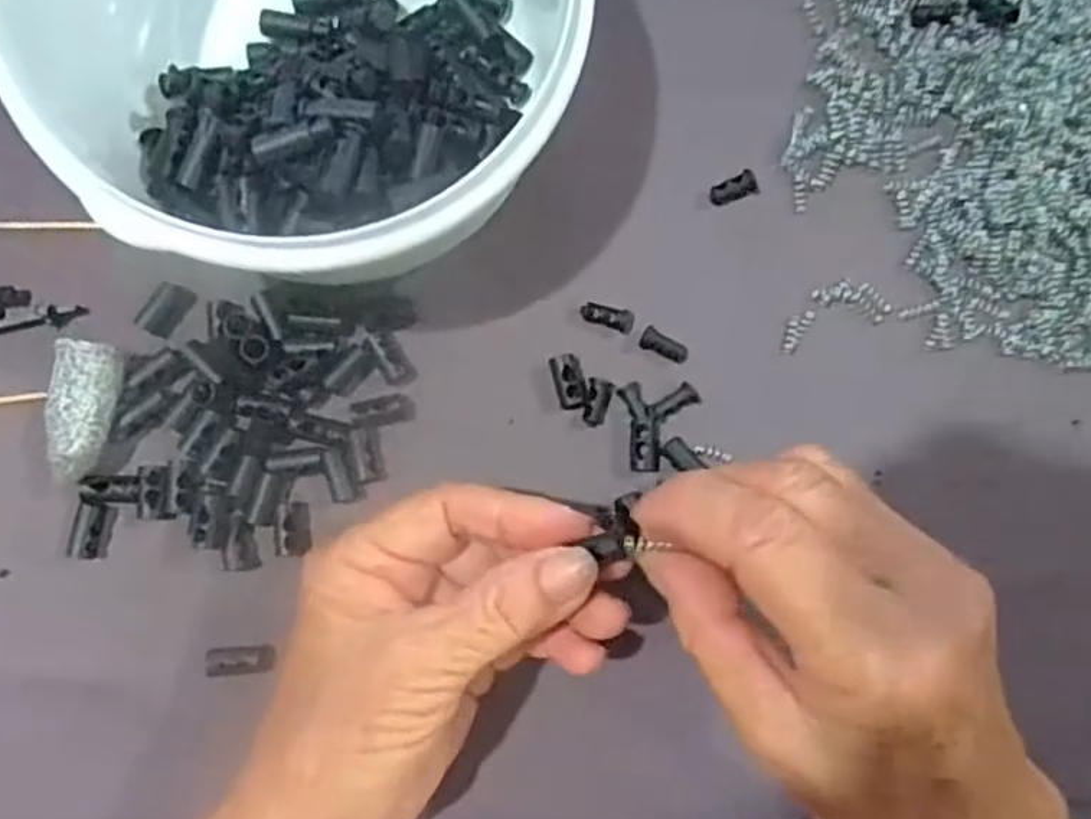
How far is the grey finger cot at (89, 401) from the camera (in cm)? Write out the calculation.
Edges: (90, 341), (66, 483)
True size ≈ 4.8 cm
Size in the image = √((90 − 66)² + (483 − 341)²) = 144 px
Focal length ≈ 850 px
Depth = focal length × true size ÷ size in the image = 850 × 4.8 ÷ 144 = 28.3 cm
